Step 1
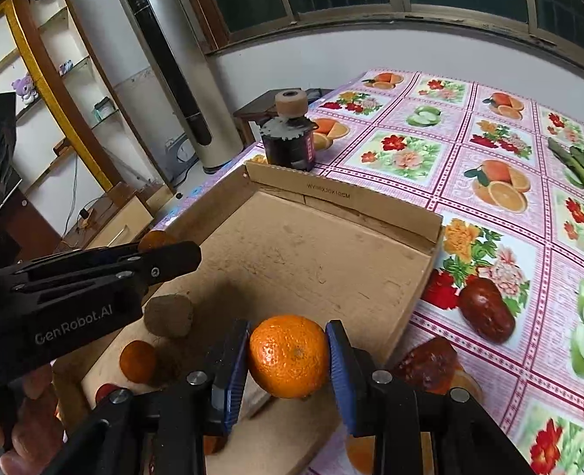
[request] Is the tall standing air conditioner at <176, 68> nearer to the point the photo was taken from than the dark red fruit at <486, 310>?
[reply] No
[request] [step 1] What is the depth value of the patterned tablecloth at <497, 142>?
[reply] 10.4 inches
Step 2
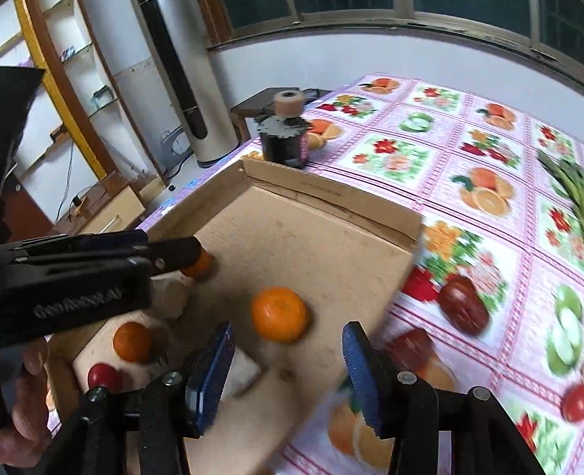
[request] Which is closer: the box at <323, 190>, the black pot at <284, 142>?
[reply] The box
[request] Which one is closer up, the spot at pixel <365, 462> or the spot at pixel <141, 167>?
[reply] The spot at pixel <365, 462>
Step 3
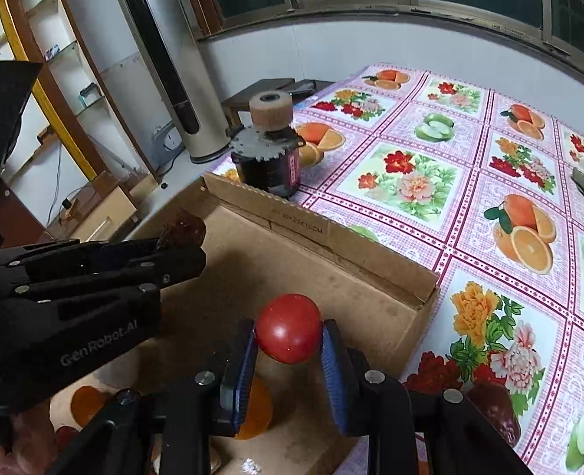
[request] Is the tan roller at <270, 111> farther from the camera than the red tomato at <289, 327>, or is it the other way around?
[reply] The tan roller
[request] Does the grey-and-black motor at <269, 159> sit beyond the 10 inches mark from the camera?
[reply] No
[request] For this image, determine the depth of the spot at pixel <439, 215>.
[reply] 7.8 inches
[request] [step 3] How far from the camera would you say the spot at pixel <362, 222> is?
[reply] 8.2 inches
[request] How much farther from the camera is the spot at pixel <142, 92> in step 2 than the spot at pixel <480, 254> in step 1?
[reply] 54.2 inches
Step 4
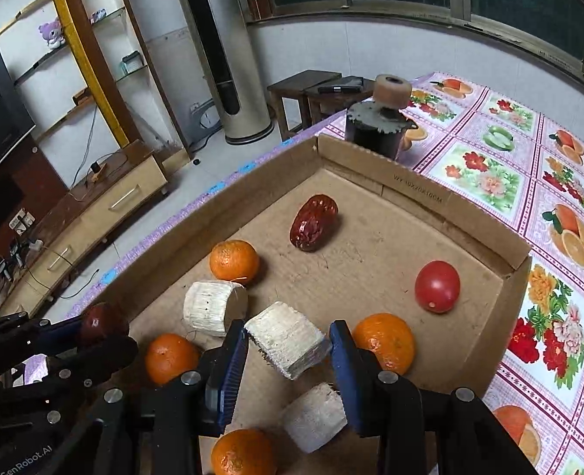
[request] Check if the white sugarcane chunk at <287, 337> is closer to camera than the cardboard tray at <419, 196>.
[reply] Yes
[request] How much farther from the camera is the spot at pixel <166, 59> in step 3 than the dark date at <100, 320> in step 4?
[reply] 43.6 inches
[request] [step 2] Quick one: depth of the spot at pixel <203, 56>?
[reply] 56.9 inches
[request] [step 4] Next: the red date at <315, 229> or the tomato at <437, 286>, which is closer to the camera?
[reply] The tomato
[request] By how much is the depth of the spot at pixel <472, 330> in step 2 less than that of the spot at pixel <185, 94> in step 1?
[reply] 52.7 inches
